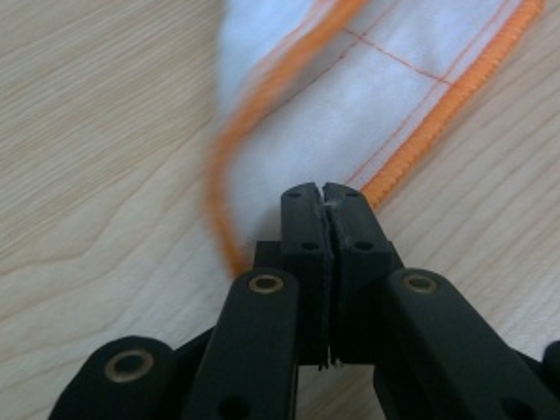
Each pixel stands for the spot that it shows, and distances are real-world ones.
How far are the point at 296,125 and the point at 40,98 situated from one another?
10.4cm

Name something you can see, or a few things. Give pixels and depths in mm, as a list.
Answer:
- cloth (372,83): 118 mm

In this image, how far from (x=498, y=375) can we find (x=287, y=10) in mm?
136

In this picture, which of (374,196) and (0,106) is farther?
(0,106)

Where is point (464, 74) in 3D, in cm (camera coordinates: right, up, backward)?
(5.6, 4.1, -12.2)

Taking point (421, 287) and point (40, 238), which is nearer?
point (421, 287)

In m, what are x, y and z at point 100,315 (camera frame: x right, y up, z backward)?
(-0.051, -0.030, -0.116)

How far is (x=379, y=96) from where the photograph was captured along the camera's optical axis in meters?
0.116

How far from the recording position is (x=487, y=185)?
0.374 feet

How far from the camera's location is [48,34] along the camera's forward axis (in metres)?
0.168

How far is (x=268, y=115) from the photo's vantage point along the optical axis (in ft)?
0.397

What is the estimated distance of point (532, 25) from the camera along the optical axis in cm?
13.4

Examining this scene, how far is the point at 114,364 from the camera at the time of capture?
5.7 centimetres

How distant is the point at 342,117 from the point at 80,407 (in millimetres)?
92

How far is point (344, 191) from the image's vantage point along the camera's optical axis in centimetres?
9.7

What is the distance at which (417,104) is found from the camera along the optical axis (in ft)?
0.367

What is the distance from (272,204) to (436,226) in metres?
0.046

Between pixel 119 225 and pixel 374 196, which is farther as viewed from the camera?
pixel 119 225
